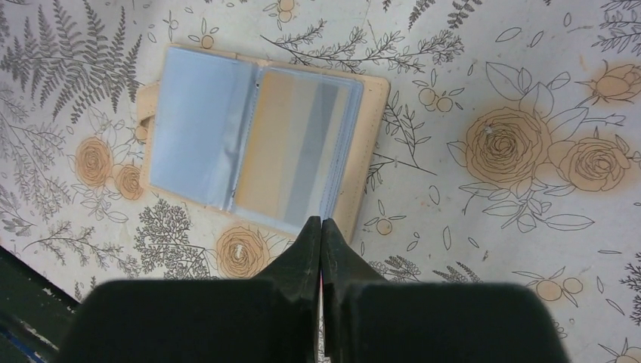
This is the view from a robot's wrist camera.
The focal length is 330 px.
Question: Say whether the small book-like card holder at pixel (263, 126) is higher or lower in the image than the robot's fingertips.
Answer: higher

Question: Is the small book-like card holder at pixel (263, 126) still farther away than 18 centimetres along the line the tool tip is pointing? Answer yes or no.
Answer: no

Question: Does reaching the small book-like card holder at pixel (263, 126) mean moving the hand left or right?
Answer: left

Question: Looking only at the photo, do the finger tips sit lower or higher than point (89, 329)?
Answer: higher

